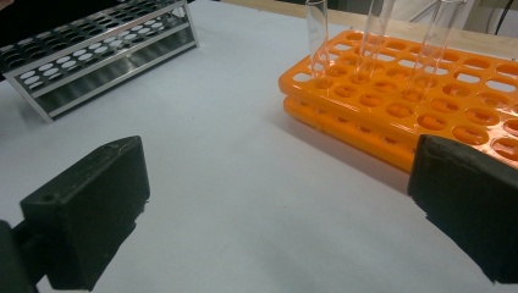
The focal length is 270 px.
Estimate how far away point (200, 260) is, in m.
0.187
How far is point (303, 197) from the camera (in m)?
0.213
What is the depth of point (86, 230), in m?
0.060
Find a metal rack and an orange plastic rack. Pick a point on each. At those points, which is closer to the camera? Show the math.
Metal rack: pixel (67, 64), depth ≈ 35.6 cm
Orange plastic rack: pixel (376, 119), depth ≈ 19.6 cm
Depths: 19.6 < 35.6
Answer: orange plastic rack
